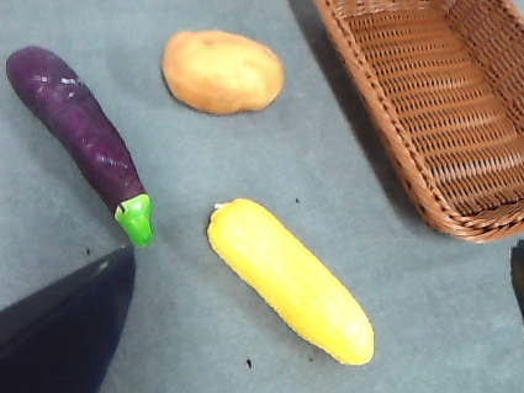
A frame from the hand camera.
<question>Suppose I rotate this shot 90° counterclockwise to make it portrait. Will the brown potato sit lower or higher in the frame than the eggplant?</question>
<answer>Higher.</answer>
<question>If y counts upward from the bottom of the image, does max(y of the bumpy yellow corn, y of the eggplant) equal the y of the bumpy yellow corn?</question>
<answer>No.</answer>
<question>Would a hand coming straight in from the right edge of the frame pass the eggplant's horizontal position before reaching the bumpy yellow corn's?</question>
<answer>No.</answer>
